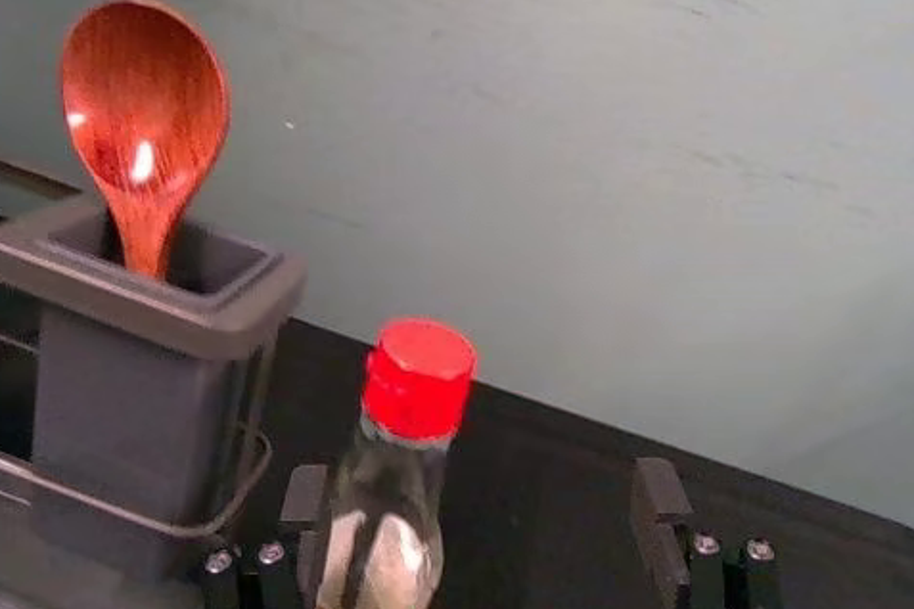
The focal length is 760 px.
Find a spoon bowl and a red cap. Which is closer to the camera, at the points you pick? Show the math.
Spoon bowl: pixel (144, 83), depth: about 25.7 cm
Red cap: pixel (420, 364), depth: about 20.8 cm
Comparison: 20.8 < 25.7
Closer to the camera: red cap
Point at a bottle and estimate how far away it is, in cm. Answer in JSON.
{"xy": [386, 546], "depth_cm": 22.5}
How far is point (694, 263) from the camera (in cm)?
76.4
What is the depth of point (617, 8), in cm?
70.4
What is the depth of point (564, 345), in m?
0.82
